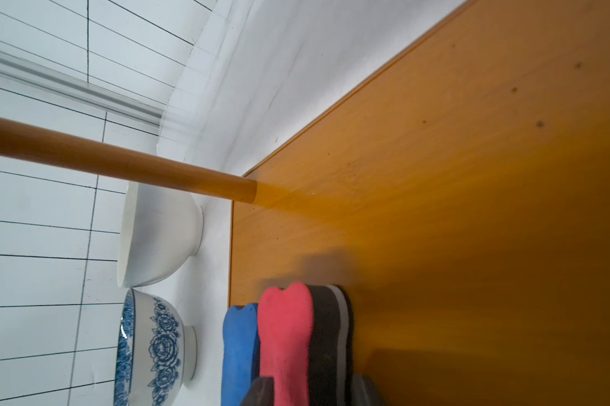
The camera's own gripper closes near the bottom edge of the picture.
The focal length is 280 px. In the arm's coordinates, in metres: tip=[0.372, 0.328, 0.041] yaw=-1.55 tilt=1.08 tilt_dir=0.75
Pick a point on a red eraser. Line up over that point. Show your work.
Red eraser: at (286, 362)
Where the gripper would land: (314, 391)
Gap right in the image: about -0.001 m
Gap up in the image: about 0.010 m
Image right, in the arm's axes = (cos(yaw), sin(yaw)) = (cos(-1.55), sin(-1.55)) = (0.021, -1.000)
Image up, in the arm's axes = (-sin(yaw), cos(yaw)) = (1.000, 0.021)
Move = gap right * image right + gap up * image up = -0.001 * (0.021, -1.000) + 0.010 * (1.000, 0.021) = (0.010, 0.001) m
New position = tip + move = (0.372, 0.328) + (0.010, 0.001) = (0.382, 0.329) m
Distance to move = sqrt(0.010^2 + 0.001^2) = 0.010 m
Lined up already (within 0.02 m)? 0.010 < 0.02, so yes
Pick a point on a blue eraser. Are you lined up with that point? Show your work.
Blue eraser: at (237, 358)
Where the gripper would land: (314, 391)
Gap right in the image: about -0.051 m
Gap up in the image: about 0.005 m
Image right, in the arm's axes = (cos(yaw), sin(yaw)) = (cos(-1.55), sin(-1.55)) = (0.021, -1.000)
Image up, in the arm's axes = (-sin(yaw), cos(yaw)) = (1.000, 0.021)
Move = gap right * image right + gap up * image up = -0.051 * (0.021, -1.000) + 0.005 * (1.000, 0.021) = (0.004, 0.051) m
New position = tip + move = (0.372, 0.328) + (0.004, 0.051) = (0.376, 0.379) m
Distance to move = sqrt(0.004^2 + 0.051^2) = 0.051 m
Lined up (within 0.02 m)? 0.051 >= 0.02, so no
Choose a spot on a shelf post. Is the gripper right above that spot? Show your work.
Shelf post: at (97, 156)
Where the gripper would land: (314, 391)
Gap right in the image: about -0.082 m
Gap up in the image: about 0.093 m
Image right, in the arm's axes = (cos(yaw), sin(yaw)) = (cos(-1.55), sin(-1.55)) = (0.021, -1.000)
Image up, in the arm's axes = (-sin(yaw), cos(yaw)) = (1.000, 0.021)
Move = gap right * image right + gap up * image up = -0.082 * (0.021, -1.000) + 0.093 * (1.000, 0.021) = (0.091, 0.084) m
New position = tip + move = (0.372, 0.328) + (0.091, 0.084) = (0.463, 0.412) m
Distance to move = sqrt(0.091^2 + 0.084^2) = 0.124 m
Lined up (within 0.02 m)? 0.124 >= 0.02, so no
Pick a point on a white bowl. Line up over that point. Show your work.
White bowl: at (159, 238)
Where the gripper would land: (314, 391)
Gap right in the image: about -0.194 m
Gap up in the image: about 0.083 m
Image right, in the arm's axes = (cos(yaw), sin(yaw)) = (cos(-1.55), sin(-1.55)) = (0.021, -1.000)
Image up, in the arm's axes = (-sin(yaw), cos(yaw)) = (1.000, 0.021)
Move = gap right * image right + gap up * image up = -0.194 * (0.021, -1.000) + 0.083 * (1.000, 0.021) = (0.079, 0.196) m
New position = tip + move = (0.372, 0.328) + (0.079, 0.196) = (0.451, 0.524) m
Distance to move = sqrt(0.079^2 + 0.196^2) = 0.211 m
Lined up already (within 0.02 m)? 0.211 >= 0.02, so no
